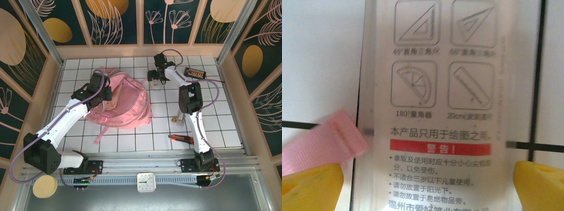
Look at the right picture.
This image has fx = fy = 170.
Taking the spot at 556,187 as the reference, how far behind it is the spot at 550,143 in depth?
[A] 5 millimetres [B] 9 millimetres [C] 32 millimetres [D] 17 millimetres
C

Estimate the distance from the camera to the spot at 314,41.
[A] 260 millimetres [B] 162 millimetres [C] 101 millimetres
C

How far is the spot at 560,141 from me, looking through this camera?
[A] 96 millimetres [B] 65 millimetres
A

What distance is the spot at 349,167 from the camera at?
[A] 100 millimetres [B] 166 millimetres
A

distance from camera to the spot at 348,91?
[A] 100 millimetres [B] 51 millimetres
A

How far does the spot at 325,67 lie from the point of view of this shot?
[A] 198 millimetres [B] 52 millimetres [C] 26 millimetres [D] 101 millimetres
D

